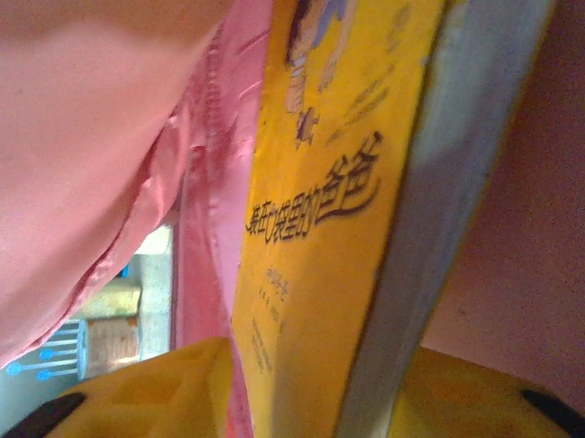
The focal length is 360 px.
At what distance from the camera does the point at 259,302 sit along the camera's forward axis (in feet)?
0.38

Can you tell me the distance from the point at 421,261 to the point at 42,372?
27.84 inches

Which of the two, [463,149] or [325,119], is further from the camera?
[325,119]

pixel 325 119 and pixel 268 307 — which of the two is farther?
pixel 268 307

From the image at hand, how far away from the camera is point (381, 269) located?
64mm

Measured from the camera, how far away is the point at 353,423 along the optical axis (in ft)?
0.23

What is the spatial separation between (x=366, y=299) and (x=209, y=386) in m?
0.04

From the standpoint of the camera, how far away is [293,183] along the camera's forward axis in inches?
3.99

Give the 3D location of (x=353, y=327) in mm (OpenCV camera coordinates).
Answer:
(11, 20, 68)

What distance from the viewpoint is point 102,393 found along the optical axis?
64 mm

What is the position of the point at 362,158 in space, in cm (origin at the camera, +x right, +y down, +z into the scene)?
(1.4, -1.3, 7.1)

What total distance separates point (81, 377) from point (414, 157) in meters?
0.52

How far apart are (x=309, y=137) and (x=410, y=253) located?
0.151 ft

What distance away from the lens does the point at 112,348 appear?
43.6cm

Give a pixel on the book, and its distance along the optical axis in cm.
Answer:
(320, 182), 8.6 cm

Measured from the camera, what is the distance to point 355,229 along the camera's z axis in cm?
7.1

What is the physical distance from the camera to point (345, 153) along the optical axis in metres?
0.08

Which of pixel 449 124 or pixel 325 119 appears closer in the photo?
pixel 449 124
